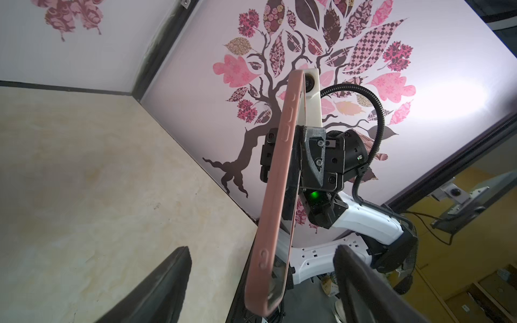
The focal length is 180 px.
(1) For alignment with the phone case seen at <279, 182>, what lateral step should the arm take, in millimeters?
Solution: right by 11 mm
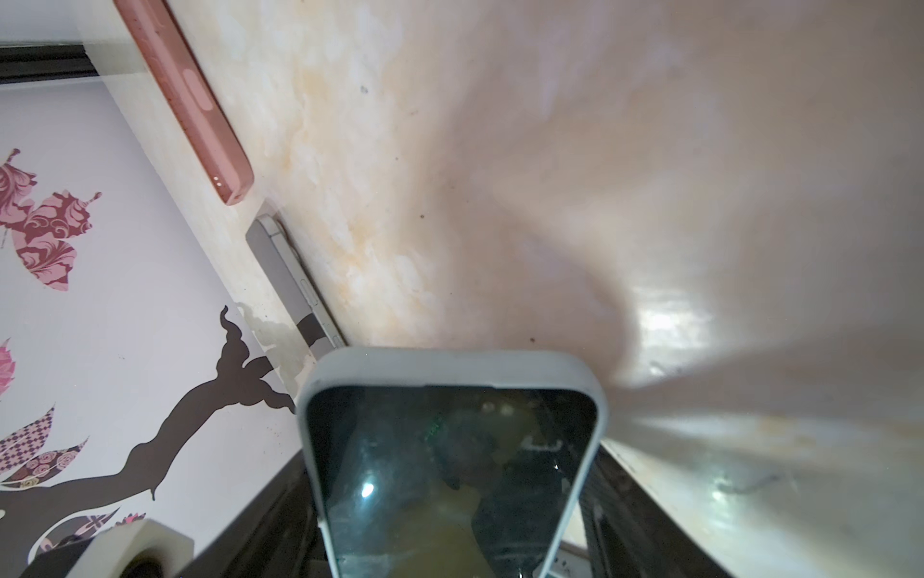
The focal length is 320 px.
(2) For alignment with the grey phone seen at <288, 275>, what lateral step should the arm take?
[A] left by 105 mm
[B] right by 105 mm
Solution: [A] left by 105 mm
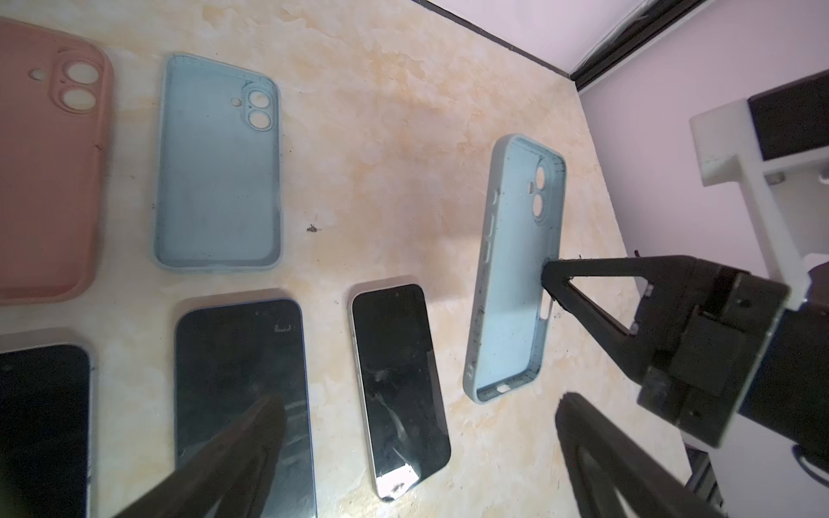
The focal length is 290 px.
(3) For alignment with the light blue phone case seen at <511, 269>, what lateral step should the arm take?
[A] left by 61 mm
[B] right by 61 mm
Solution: [B] right by 61 mm
